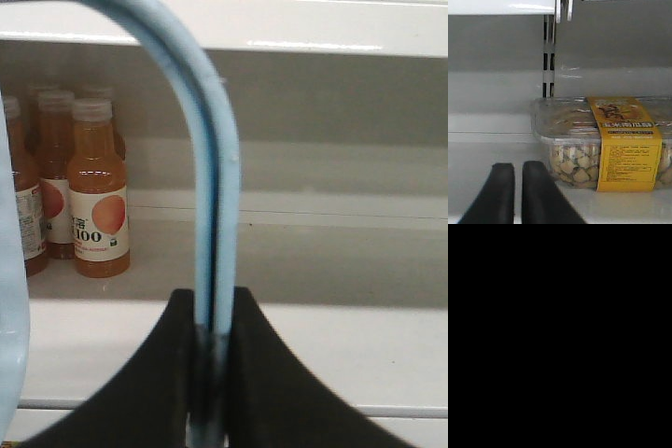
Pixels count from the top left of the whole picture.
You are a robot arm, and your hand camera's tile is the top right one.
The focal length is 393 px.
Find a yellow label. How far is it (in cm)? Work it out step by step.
Location: (623, 142)
Opposite edges: (601, 144), (661, 143)
Apparent size = sqrt((661 - 601)^2 + (144 - 143)^2) = 60 px
Actual size: about 7.3 cm
Distance from the camera = focal length * actual size / apparent size = 393 * 7.3 / 60 = 47.8 cm
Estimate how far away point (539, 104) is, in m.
0.61
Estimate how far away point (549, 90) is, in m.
0.64
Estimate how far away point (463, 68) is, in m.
0.64
